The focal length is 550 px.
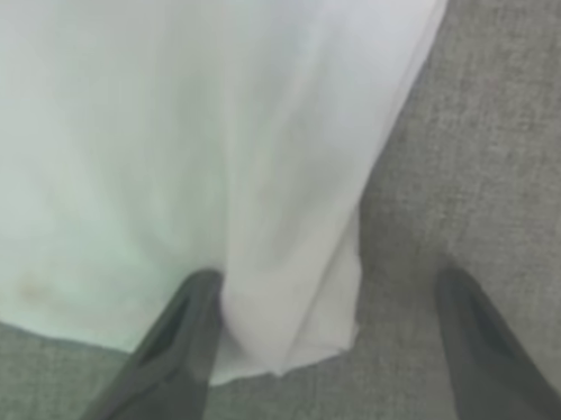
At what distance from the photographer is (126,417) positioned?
0.07 m

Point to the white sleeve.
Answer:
(28, 87)

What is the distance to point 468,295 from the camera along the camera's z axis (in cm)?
9.1

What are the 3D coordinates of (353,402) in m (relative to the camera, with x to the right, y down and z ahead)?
(0.014, 0.038, 0.106)

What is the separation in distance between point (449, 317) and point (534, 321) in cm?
2.7

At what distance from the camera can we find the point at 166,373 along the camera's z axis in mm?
81

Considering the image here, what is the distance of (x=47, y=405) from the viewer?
0.10 m

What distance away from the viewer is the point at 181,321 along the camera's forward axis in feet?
0.30

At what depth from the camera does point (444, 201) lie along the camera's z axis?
0.337 feet

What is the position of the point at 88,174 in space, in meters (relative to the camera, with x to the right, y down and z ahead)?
(-0.033, -0.006, 0.101)

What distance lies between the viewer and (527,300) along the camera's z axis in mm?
105

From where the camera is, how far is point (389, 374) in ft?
0.35
